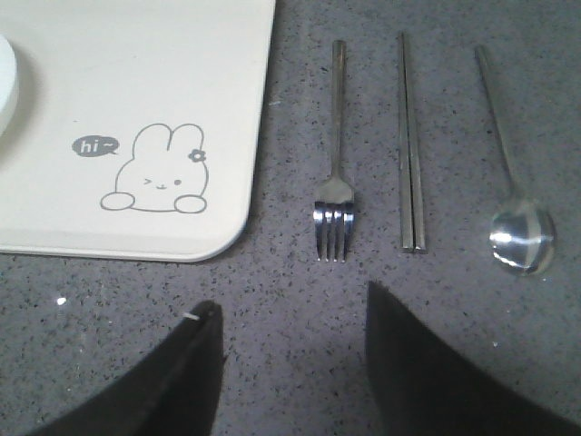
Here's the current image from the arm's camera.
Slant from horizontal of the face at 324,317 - 0 deg
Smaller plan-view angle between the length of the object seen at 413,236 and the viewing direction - 9 deg
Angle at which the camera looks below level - 62 deg
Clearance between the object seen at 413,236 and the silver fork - 1.1 inches
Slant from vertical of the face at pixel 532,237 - 90 deg
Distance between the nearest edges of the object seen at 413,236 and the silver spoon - 1.5 inches
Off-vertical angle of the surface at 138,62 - 90 deg
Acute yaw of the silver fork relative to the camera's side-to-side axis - 86 deg
